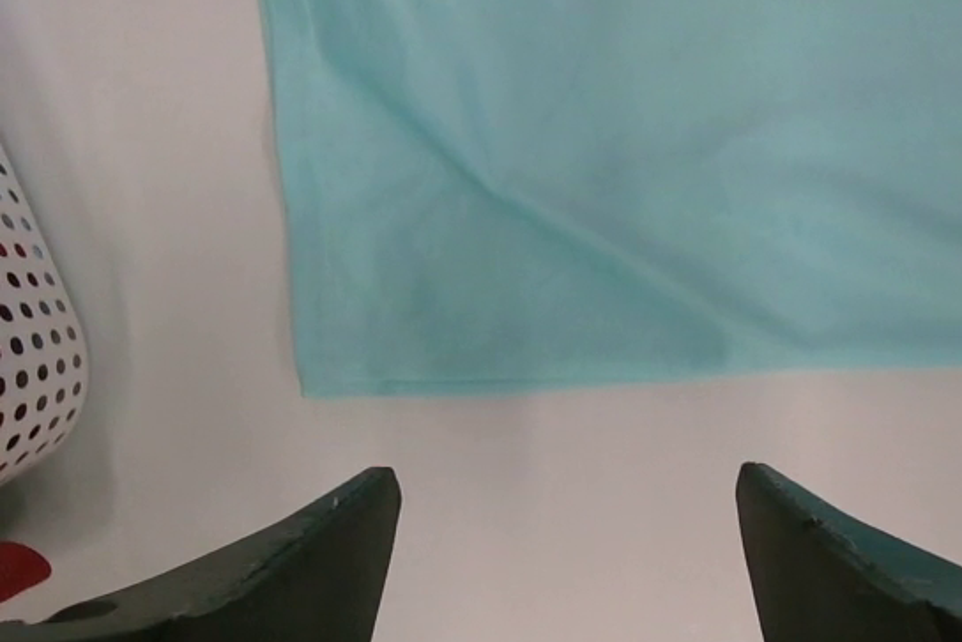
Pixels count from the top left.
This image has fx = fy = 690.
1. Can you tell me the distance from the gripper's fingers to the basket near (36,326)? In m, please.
Estimated at 0.224 metres.
